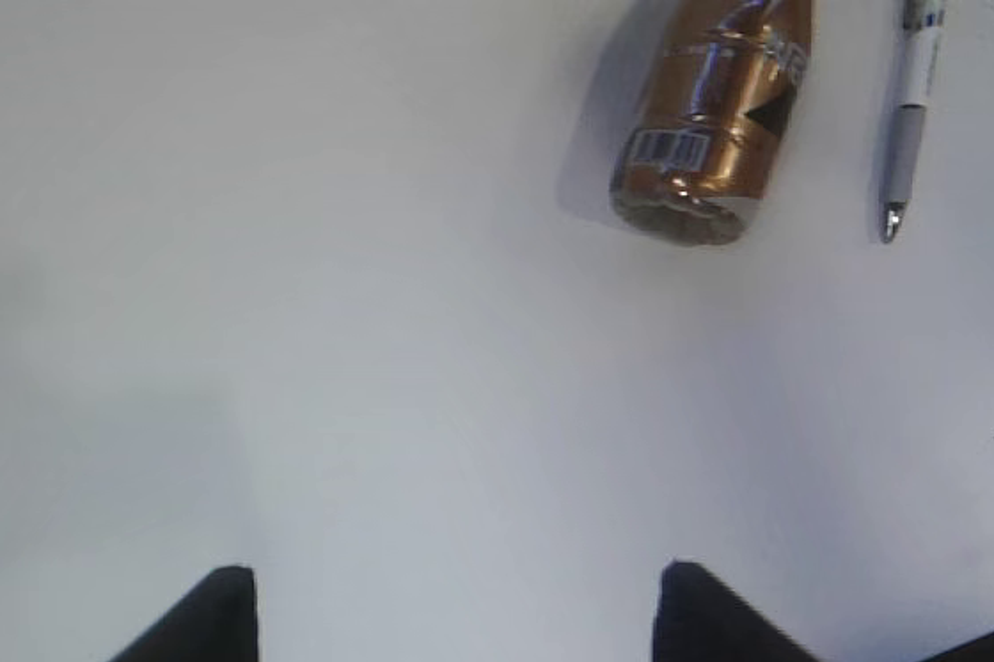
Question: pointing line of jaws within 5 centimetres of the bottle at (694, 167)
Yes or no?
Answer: no

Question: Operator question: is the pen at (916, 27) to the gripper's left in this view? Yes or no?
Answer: no

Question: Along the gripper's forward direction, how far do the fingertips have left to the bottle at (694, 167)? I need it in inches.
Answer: That'd be 9.0 inches.

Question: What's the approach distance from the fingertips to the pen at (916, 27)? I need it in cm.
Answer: Something like 28.7 centimetres.

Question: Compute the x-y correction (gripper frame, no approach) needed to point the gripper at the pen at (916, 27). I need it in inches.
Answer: Go 7.5 inches to the right and 3.3 inches up.

